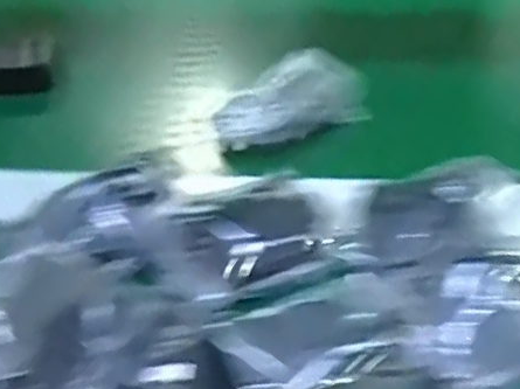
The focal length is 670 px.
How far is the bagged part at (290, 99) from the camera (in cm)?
52.9
